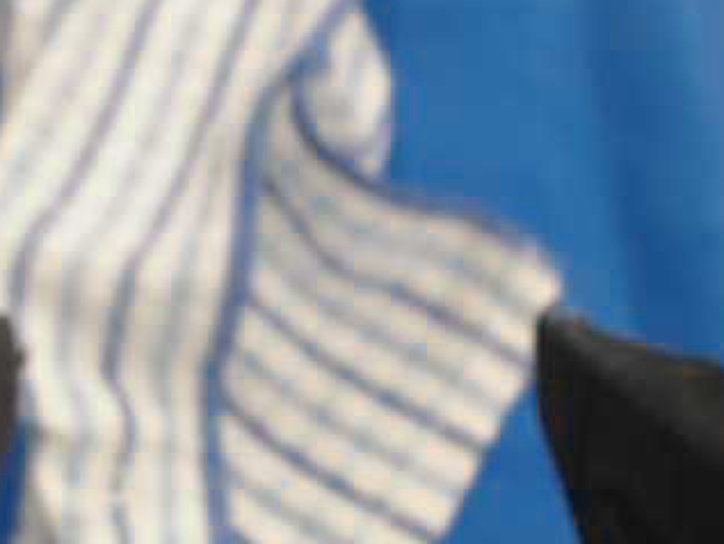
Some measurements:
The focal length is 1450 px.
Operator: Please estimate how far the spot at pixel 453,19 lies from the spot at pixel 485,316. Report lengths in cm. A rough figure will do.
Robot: Estimated: 10 centimeters.
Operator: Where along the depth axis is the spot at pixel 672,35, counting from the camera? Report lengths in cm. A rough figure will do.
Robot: Close to 44 centimeters.
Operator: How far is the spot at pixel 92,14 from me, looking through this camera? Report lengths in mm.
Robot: Close to 416 millimeters.
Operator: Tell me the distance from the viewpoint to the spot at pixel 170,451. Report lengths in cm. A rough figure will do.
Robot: Approximately 38 centimeters.
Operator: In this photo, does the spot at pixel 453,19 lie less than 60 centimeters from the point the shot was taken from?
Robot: Yes.
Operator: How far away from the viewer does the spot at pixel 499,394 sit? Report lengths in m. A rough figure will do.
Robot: About 0.40 meters from the camera.
